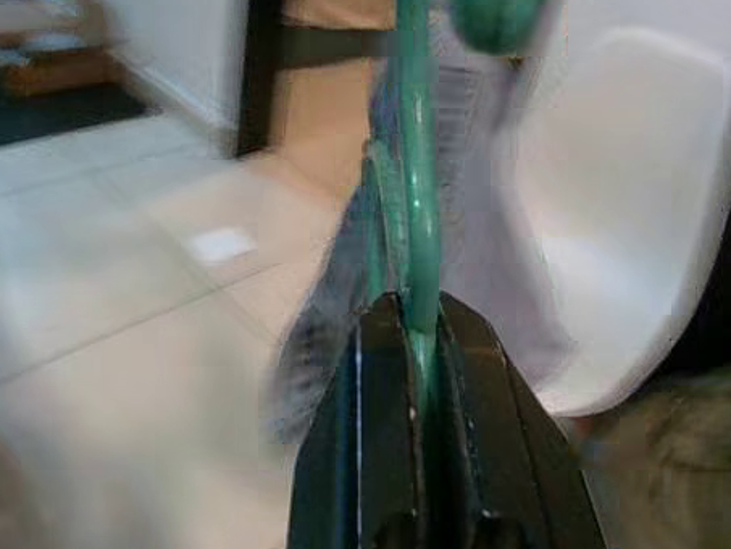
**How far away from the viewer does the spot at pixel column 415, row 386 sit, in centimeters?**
7.9 centimeters

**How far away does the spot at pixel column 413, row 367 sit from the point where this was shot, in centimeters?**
8.3 centimeters

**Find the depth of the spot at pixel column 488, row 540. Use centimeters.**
6.7 centimeters

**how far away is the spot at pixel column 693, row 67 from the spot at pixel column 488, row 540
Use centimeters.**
103.2 centimeters

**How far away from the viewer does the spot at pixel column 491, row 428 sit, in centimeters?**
7.4 centimeters

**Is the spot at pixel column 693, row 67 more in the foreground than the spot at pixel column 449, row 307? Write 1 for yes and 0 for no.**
0

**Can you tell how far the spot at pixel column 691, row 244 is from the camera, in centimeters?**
94.9 centimeters

